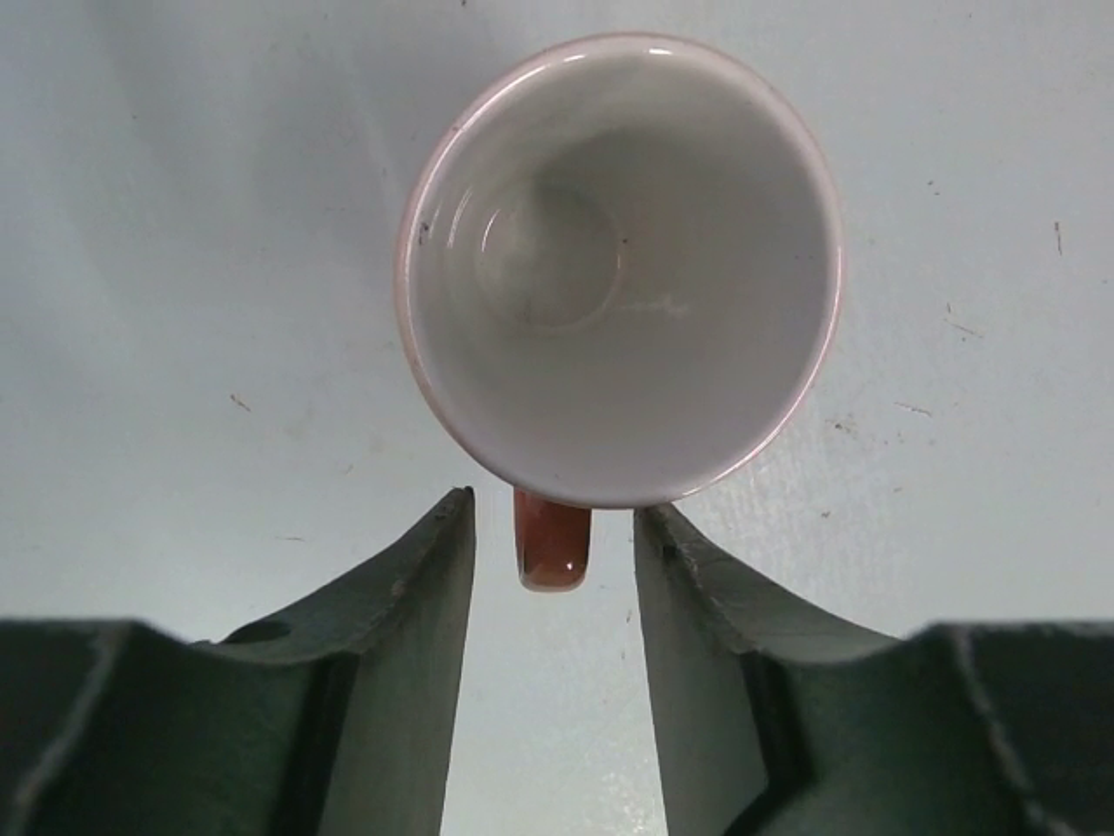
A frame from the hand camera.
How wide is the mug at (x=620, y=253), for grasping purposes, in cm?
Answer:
Approximately 7 cm
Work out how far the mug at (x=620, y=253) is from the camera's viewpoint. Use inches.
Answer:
Approximately 7 in
